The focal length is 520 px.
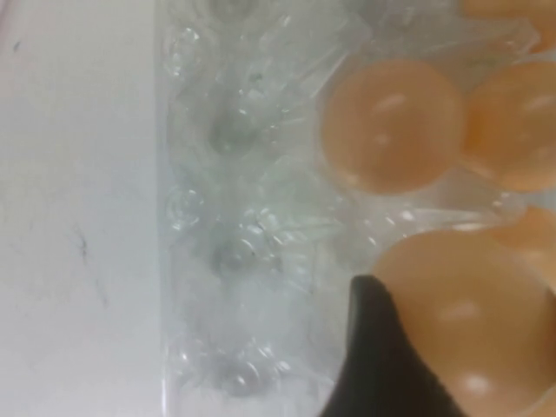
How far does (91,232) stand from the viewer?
0.205m

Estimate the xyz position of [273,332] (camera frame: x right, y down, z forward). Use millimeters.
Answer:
(1, 47, 210)

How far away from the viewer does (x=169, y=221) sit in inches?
8.14

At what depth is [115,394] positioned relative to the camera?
0.699ft

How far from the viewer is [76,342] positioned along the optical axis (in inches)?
8.23

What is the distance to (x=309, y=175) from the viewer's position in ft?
0.666

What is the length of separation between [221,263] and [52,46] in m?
0.103

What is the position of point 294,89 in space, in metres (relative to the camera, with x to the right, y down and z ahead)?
(0.009, -0.047, 0.199)

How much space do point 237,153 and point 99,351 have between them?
0.096 meters

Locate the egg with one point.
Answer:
[469,321]

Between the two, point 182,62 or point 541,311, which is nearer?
point 541,311

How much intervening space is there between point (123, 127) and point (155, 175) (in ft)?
0.071

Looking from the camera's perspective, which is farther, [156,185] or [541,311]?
[156,185]

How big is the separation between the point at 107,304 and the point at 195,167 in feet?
0.213

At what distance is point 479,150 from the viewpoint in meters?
0.178

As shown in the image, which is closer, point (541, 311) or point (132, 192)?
point (541, 311)

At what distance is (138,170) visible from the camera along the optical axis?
205 millimetres

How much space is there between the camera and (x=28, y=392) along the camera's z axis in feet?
0.684
